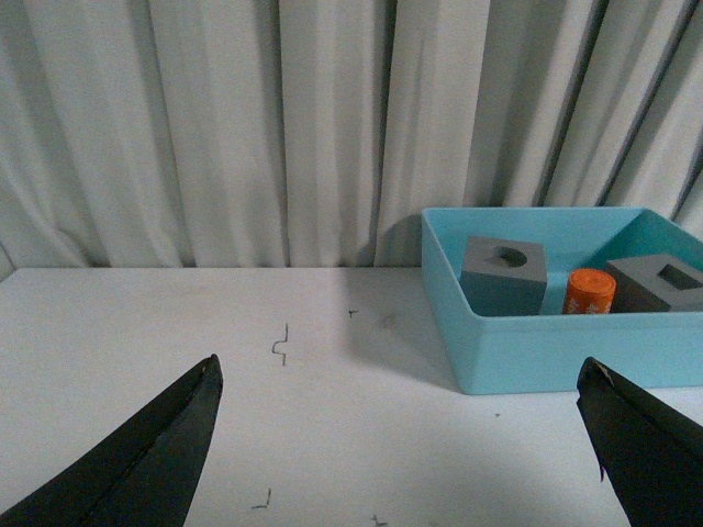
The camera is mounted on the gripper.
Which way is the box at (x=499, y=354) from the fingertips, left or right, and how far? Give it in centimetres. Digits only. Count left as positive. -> -12.5
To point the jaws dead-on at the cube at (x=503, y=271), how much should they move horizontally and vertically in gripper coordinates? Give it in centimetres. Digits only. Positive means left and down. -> [-15.6, 16.8]
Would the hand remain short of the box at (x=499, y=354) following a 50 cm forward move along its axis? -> no
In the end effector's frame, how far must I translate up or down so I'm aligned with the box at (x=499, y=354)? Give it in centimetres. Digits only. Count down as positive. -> 19.5
